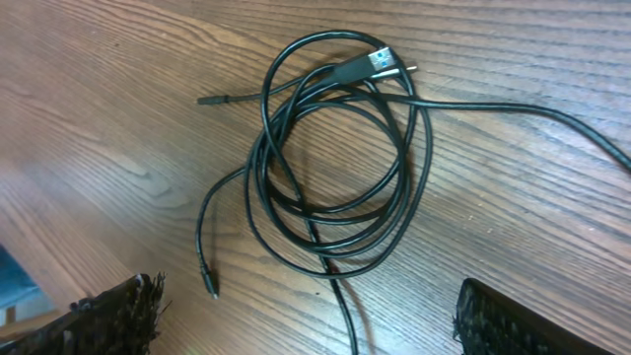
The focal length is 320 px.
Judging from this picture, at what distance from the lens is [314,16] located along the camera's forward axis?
0.240 meters

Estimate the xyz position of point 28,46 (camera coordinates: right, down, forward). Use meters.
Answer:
(-0.399, -0.181, 0.444)

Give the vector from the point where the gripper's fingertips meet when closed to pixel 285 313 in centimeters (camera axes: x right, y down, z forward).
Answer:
(-2.3, 8.1, 17.3)

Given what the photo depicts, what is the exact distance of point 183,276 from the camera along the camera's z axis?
323 mm

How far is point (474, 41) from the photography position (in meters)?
0.192

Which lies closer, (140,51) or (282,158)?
(282,158)

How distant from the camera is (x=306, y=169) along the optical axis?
251 mm

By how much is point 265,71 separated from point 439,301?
215 millimetres

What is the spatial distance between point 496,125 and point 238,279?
9.41 inches

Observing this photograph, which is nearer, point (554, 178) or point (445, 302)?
point (554, 178)

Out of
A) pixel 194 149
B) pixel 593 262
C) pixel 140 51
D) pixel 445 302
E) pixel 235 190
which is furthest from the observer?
pixel 140 51

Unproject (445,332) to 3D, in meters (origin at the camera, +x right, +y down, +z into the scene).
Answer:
(0.088, 0.104, 0.210)

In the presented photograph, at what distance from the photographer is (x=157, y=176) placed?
33.4 cm

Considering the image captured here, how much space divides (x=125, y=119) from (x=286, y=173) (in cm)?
22.2

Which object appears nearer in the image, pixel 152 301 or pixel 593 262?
pixel 152 301

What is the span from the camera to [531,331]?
0.214ft

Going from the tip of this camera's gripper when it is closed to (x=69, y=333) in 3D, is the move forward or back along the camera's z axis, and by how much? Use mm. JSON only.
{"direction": "back", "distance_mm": 35}

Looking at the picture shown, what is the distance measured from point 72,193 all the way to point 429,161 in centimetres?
44.2

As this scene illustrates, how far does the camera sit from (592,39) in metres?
0.167

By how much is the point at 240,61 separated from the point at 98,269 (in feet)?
1.059

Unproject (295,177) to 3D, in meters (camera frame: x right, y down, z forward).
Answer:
(-0.014, 0.001, 0.251)

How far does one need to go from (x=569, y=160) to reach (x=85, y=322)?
0.221 m

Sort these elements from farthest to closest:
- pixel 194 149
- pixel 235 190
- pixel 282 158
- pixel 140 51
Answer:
1. pixel 140 51
2. pixel 194 149
3. pixel 235 190
4. pixel 282 158

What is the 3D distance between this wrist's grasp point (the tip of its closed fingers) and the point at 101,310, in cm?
5.3

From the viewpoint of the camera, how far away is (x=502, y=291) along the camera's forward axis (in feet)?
0.634

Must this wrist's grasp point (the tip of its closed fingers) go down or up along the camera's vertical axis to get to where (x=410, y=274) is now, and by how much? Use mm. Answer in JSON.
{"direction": "down", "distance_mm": 33}

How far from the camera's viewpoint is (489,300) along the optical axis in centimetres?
8.0
